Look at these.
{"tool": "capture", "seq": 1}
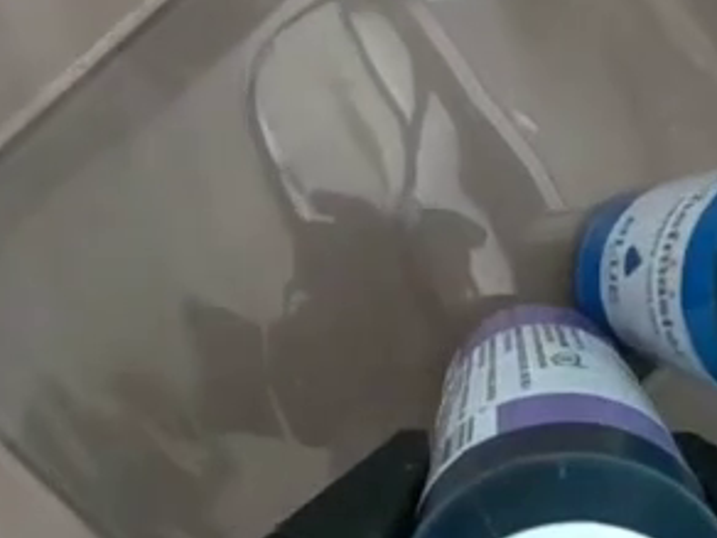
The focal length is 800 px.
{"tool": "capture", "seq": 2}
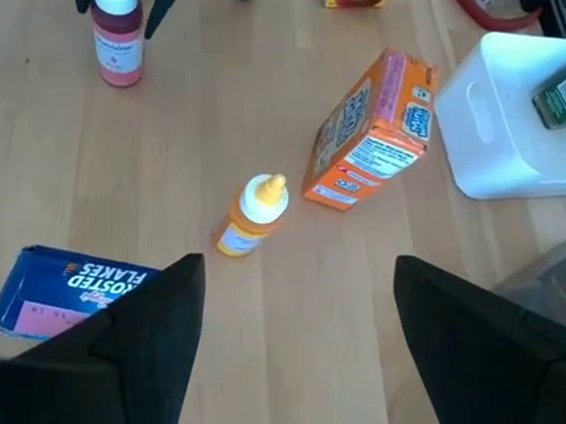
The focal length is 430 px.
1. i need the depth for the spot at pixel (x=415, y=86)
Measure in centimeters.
~27.5 cm.
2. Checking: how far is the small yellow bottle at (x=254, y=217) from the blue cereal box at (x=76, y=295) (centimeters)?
~10.8 cm.
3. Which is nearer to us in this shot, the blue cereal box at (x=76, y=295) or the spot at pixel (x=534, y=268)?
The blue cereal box at (x=76, y=295).
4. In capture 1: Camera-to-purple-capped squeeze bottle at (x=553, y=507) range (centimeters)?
~6.8 cm.
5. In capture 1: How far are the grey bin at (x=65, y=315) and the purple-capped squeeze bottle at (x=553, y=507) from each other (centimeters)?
~12.6 cm.
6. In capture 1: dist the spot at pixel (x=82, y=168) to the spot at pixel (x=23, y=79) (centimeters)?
~2.0 cm.
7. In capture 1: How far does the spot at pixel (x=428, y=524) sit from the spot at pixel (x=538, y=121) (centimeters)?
~11.1 cm.
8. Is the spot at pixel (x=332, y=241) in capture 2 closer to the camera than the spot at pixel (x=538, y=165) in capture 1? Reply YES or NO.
NO.
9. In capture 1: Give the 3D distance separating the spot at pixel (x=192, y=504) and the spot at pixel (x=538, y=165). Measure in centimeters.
~10.0 cm.
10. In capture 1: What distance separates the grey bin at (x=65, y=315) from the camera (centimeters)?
~16.9 cm.
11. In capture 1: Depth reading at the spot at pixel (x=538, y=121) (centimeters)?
~16.5 cm.
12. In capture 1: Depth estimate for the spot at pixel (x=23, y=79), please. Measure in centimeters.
~17.0 cm.
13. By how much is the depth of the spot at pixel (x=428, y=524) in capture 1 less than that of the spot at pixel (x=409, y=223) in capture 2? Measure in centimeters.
31.9 cm.
